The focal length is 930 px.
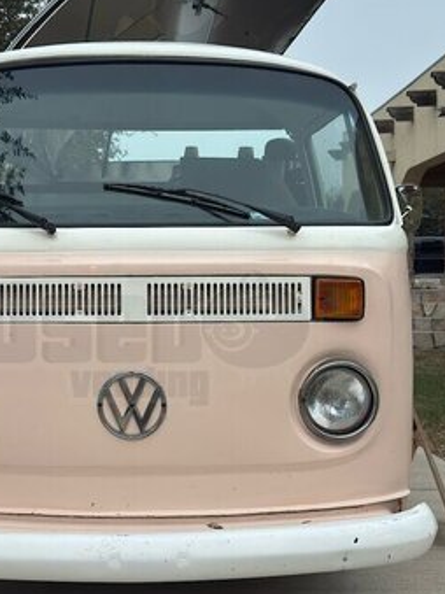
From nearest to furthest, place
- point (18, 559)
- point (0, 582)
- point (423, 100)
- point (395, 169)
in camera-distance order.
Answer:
point (18, 559), point (0, 582), point (423, 100), point (395, 169)

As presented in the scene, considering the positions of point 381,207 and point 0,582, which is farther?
point 0,582

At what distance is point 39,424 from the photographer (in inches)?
117

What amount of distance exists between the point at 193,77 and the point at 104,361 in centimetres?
122

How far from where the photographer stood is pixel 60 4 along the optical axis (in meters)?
5.18

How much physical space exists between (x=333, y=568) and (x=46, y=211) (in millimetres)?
1522

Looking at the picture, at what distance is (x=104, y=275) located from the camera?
298cm

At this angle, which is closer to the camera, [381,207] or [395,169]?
[381,207]

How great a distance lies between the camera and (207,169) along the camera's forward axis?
3.42 meters

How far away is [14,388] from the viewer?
9.75ft

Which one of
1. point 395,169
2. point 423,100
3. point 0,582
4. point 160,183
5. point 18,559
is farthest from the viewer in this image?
point 395,169

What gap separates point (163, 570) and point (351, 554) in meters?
0.60

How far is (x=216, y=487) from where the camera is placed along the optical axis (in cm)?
303

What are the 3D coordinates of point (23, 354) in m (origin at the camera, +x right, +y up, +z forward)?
(-0.64, -0.19, 2.97)

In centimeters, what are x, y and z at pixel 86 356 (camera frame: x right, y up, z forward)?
(-44, -19, 298)

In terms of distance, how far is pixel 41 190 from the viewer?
131 inches

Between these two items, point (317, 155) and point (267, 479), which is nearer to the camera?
point (267, 479)

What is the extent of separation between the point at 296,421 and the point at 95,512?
720 mm

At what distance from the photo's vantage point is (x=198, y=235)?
3.09 metres

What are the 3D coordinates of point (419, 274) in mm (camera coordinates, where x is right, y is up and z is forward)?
(5678, 646, 27634)

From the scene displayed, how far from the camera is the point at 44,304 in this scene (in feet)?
9.73

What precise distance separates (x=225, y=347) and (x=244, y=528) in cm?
58

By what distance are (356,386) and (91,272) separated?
0.95 meters
